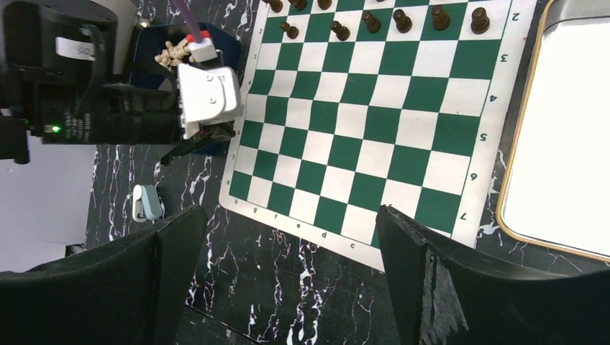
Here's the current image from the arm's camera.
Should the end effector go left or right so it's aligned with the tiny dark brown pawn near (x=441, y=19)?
right
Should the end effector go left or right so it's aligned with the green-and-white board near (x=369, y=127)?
right
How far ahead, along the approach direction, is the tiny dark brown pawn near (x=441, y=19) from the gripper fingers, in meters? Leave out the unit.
0.224
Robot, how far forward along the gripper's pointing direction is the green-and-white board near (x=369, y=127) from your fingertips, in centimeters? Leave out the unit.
17.7
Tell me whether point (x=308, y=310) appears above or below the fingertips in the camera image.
below
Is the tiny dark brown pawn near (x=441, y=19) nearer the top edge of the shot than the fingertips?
yes
